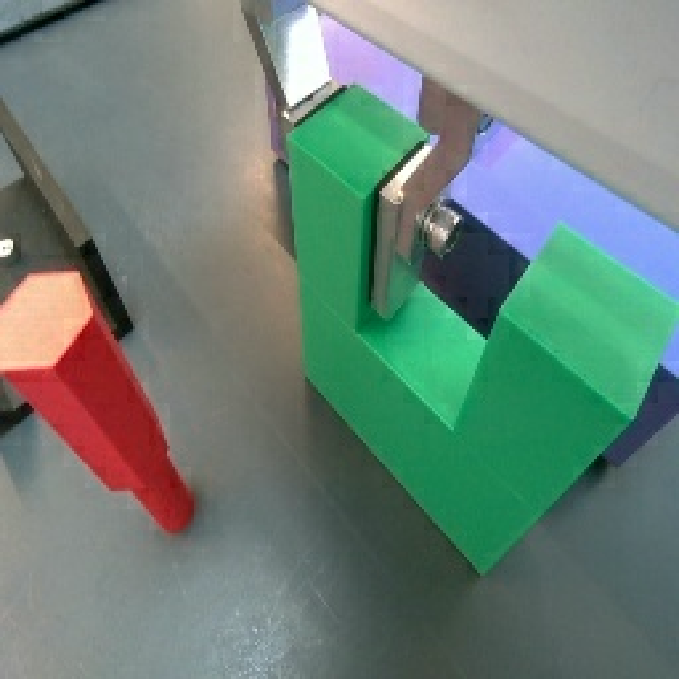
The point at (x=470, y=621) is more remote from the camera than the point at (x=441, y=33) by 82 mm.
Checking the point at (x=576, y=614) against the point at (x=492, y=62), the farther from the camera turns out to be the point at (x=576, y=614).
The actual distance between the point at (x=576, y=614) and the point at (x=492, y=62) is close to 158 mm.
